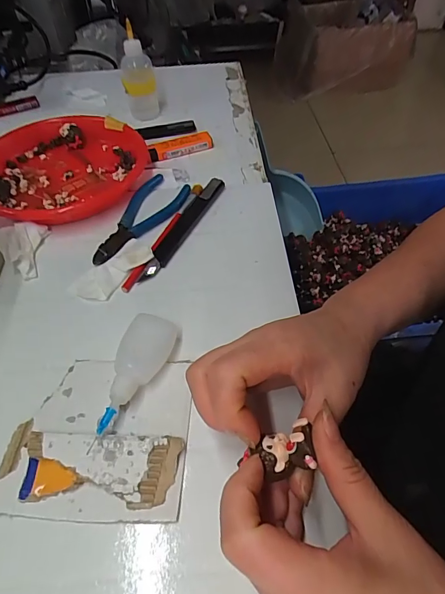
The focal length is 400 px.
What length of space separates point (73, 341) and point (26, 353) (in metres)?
0.04

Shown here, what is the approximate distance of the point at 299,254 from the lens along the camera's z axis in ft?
2.63

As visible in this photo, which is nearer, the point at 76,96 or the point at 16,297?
the point at 16,297

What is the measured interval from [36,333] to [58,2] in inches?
22.06

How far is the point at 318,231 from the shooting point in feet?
2.77

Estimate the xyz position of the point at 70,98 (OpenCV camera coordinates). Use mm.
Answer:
(-204, -267, 536)

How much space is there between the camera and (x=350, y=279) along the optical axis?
0.76m

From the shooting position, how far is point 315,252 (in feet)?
2.67

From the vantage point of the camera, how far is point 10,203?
0.40m

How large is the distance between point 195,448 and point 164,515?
0.04 metres

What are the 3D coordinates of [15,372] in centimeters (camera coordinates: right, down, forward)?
(-15.5, 5.7, 30.0)

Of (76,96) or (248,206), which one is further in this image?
(76,96)

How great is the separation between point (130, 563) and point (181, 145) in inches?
15.78

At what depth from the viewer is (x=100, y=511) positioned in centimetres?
23.8

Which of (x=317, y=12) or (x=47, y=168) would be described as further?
(x=317, y=12)

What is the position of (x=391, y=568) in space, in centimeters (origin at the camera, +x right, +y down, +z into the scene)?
(7.2, 11.6, 17.1)

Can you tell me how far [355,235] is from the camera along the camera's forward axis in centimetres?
87.1

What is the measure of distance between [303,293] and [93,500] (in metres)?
0.57

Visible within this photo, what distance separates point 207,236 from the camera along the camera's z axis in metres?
0.37

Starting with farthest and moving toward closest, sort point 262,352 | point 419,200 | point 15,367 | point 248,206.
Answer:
point 419,200 > point 248,206 > point 15,367 > point 262,352

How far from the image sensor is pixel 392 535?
7.07 inches

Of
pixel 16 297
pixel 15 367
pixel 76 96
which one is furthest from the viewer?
pixel 76 96

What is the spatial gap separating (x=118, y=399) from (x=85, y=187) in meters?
0.25
